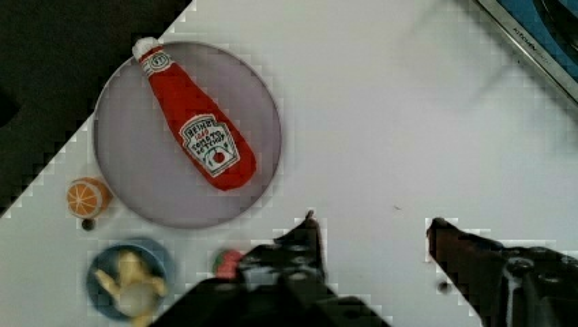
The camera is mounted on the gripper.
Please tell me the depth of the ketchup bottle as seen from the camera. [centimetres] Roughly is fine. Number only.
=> 53
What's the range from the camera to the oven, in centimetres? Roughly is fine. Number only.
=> oven not visible
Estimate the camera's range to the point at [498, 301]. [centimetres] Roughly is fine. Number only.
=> 11
